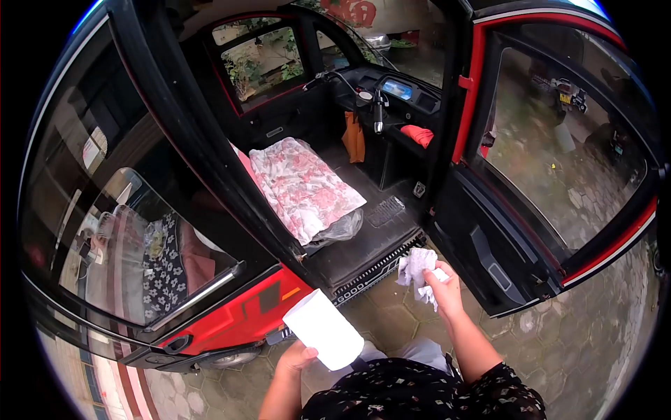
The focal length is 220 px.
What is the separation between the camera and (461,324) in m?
0.316

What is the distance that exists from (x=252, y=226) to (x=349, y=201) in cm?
53.8

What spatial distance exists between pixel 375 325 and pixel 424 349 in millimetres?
695

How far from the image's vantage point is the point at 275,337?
0.893 meters

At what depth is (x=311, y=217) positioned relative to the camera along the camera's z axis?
2.879 feet

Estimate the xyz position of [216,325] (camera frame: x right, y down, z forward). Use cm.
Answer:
(-41.0, 33.8, 52.6)

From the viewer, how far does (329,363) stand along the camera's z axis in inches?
12.05

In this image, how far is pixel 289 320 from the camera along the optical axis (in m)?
0.324

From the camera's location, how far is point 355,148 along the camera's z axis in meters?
1.169

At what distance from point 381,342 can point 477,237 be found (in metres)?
0.843

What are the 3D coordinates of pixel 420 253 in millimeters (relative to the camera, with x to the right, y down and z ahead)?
(155, 74, 428)

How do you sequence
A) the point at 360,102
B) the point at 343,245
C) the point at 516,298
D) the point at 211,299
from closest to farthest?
the point at 211,299 → the point at 516,298 → the point at 360,102 → the point at 343,245

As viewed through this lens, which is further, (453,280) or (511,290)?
(511,290)

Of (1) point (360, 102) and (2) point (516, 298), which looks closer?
(2) point (516, 298)

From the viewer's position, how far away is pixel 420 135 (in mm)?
857

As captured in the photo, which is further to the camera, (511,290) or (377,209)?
(377,209)

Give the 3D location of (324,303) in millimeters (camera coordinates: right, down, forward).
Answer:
(-38, 148, 351)

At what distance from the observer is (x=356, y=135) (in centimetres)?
107.1

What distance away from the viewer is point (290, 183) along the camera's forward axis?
1.028 meters

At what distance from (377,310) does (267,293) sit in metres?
0.843

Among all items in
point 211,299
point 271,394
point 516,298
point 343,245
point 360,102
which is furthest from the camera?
point 343,245

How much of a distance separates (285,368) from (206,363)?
960 mm

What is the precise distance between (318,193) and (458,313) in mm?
763
